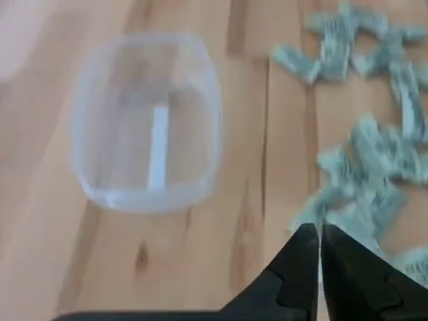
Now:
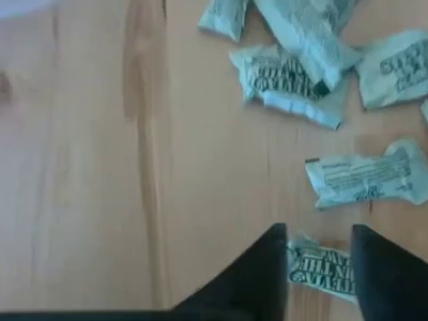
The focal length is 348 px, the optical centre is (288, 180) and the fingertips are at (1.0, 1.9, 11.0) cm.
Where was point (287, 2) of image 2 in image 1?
[349, 224]
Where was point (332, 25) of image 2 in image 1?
[377, 240]
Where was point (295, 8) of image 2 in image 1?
[355, 228]
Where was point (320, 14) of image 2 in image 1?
[370, 235]
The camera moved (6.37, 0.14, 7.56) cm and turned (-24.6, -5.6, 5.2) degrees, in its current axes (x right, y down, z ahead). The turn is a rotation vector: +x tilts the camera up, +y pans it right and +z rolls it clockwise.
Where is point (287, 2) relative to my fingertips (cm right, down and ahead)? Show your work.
Match in image 1: (349, 224)
Lens distortion: small
With the camera's turn undone = (349, 224) rotated by (24.6, 5.6, -5.2) degrees = (386, 62)
Parallax in x = 386 - 287 = 99 px
Pixels from centre = 386 - 288 = 98 px
Depth = (focal length × move right - pixels from centre × move ahead) / parallax = (348 × 6.37 - 98 × 7.56) / 99 = (2216.76 - 740.88) / 99 = 1475.88 / 99 = 14.9 cm
Right of the camera = (x - centre x) × depth / focal length = (287 - 288) × 14.9 / 348 = 0.0 cm
Down from the camera = (y - centre y) × depth / focal length = (2 - 180) × 14.9 / 348 = -7.6 cm
Offset = (right, down, depth) - fingertips = (0.0, -7.6, 14.9) - (1.0, 1.9, 11.0) = (-1.0, -9.5, 3.9) cm
Between the fingers? no
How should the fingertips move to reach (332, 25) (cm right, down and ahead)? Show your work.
Match in image 1: (377, 240)
Lens distortion: small
With the camera's turn undone = (377, 240) rotated by (24.6, 5.6, -5.2) degrees = (416, 77)
Parallax in x = 416 - 332 = 84 px
Pixels from centre = 416 - 288 = 128 px
Depth = (focal length × move right - pixels from centre × move ahead) / parallax = (348 × 6.37 - 128 × 7.56) / 84 = (2216.76 - 967.68) / 84 = 1249.08 / 84 = 14.9 cm
Right of the camera = (x - centre x) × depth / focal length = (332 - 288) × 14.9 / 348 = 1.9 cm
Down from the camera = (y - centre y) × depth / focal length = (25 - 180) × 14.9 / 348 = -6.6 cm
Offset = (right, down, depth) - fingertips = (1.9, -6.6, 14.9) - (1.0, 1.9, 11.0) = (0.9, -8.5, 3.9) cm
Between the fingers? no
